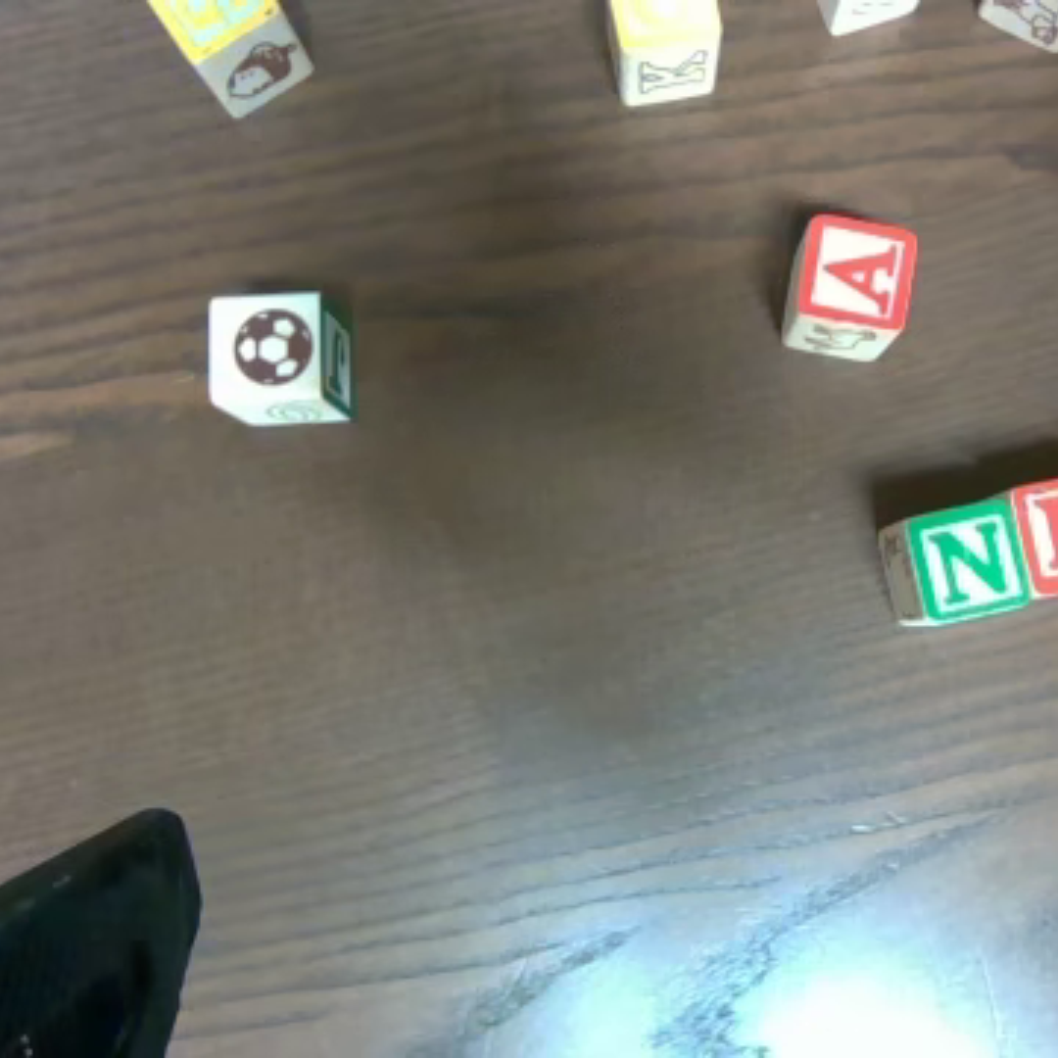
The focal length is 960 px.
<question>I'd like to know the width of the cube seen at x=853, y=274.</question>
<answer>approx. 0.033 meters</answer>
<question>Give me the range from the camera to the cube seen at x=853, y=274.</question>
<answer>approx. 0.260 meters</answer>
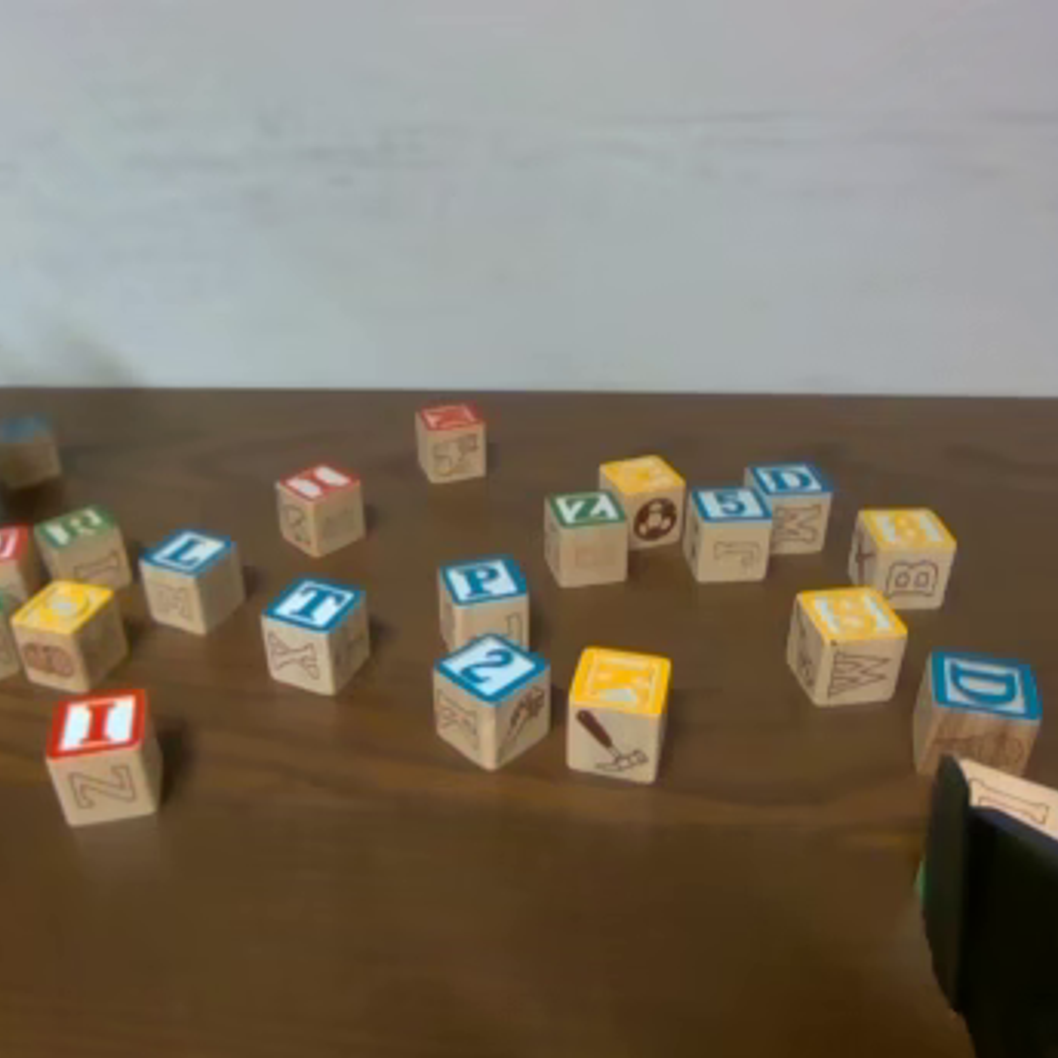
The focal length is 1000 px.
<question>Give me the range from the camera to the cube seen at x=493, y=678.</question>
<answer>approx. 0.336 meters</answer>
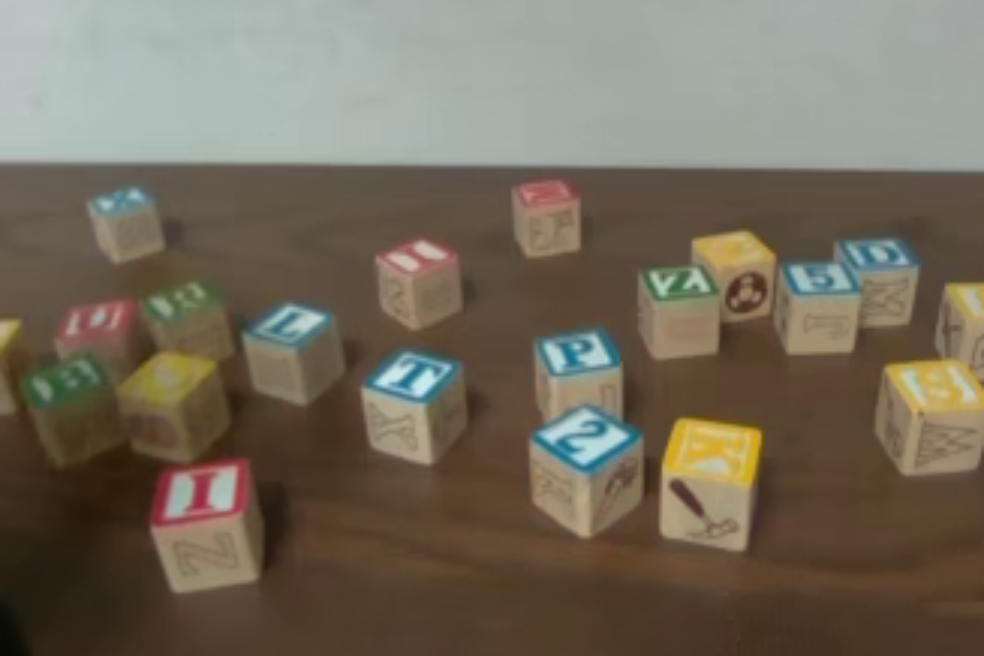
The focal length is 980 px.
<question>Give me the range from the camera to the cube seen at x=206, y=519.</question>
<answer>approx. 0.317 meters</answer>
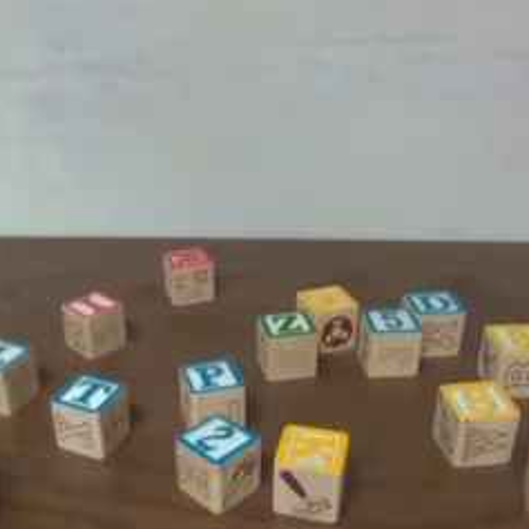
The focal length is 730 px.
<question>Give me the range from the camera to the cube seen at x=219, y=447.</question>
<answer>approx. 0.333 meters</answer>
